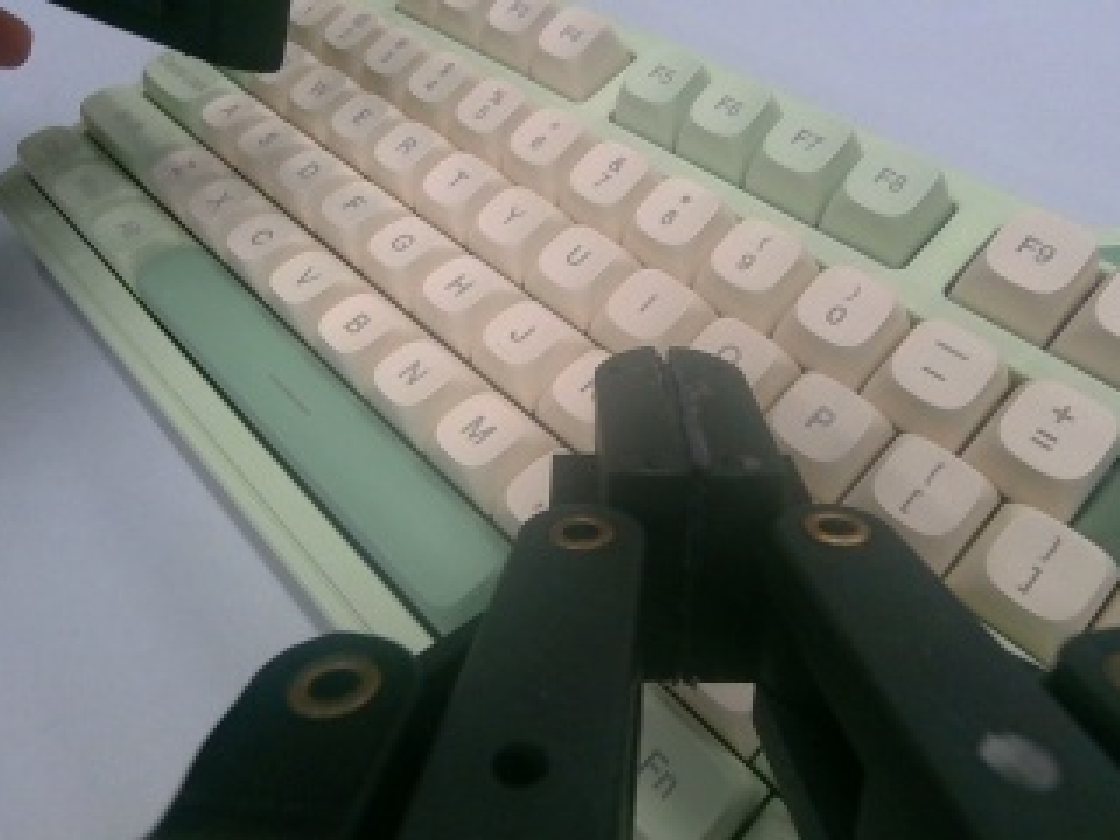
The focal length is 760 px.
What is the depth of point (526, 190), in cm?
15.7
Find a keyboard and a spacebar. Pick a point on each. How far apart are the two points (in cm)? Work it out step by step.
Keyboard: at (358, 239), depth ≈ 16.0 cm
Spacebar: at (404, 516), depth ≈ 12.7 cm
Gap across the image ≈ 5.7 cm
Depth gap = 16.0 - 12.7 = 3.3 cm
Total distance = sqrt(gap across the image^2 + depth gap^2) = sqrt(5.7^2 + 3.3^2) = 6.6 cm
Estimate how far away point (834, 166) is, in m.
0.14
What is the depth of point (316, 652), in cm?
6.2
